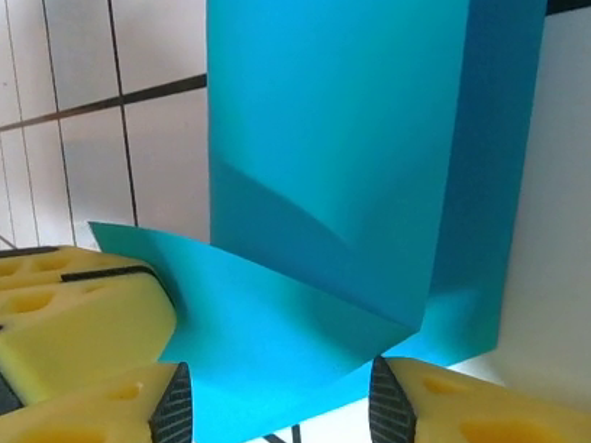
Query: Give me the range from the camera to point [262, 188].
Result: Roughly 141 mm
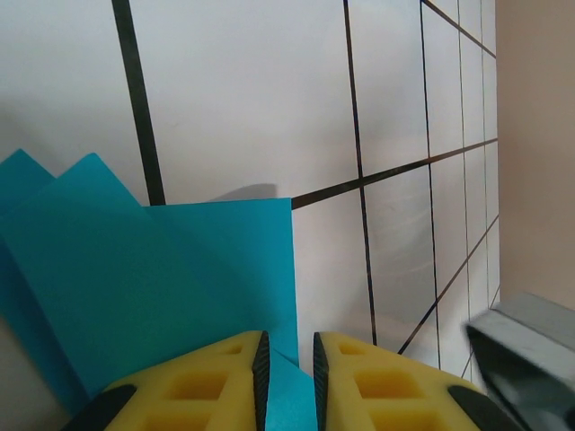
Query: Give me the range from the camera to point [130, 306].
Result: Roughly 72 mm
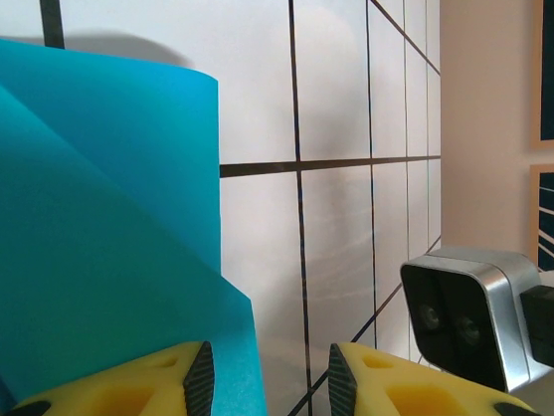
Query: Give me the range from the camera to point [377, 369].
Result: Roughly 75 mm
